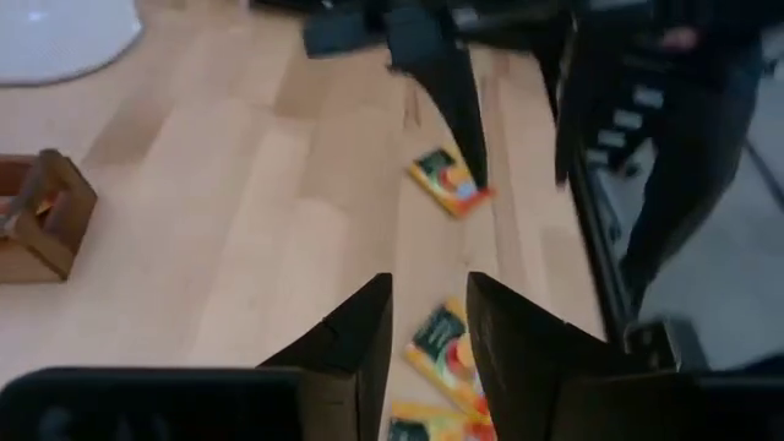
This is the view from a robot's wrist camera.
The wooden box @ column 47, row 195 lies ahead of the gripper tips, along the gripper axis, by 16 cm.
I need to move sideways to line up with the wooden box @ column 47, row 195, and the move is 25 cm left.
